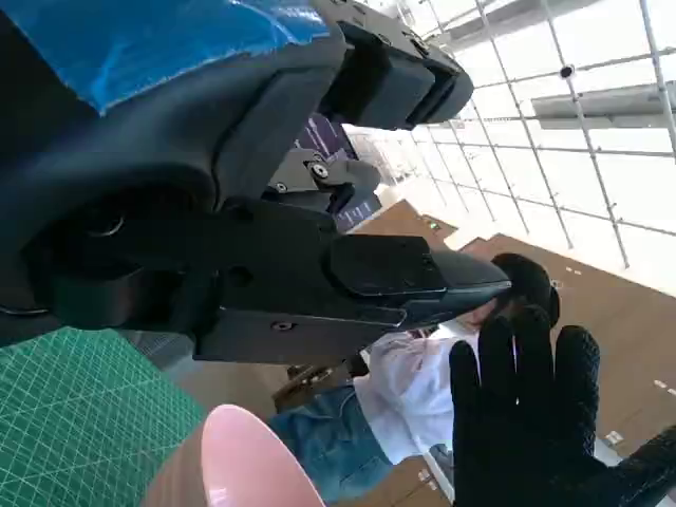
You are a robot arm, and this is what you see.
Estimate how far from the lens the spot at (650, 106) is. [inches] 85.9 in from the camera.
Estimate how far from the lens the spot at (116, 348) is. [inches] 16.1 in from the camera.
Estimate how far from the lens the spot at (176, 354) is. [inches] 47.7 in from the camera.
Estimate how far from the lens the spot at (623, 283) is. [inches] 89.5 in from the camera.
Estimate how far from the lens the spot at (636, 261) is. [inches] 103.7 in from the camera.
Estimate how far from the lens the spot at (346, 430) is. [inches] 37.6 in from the camera.
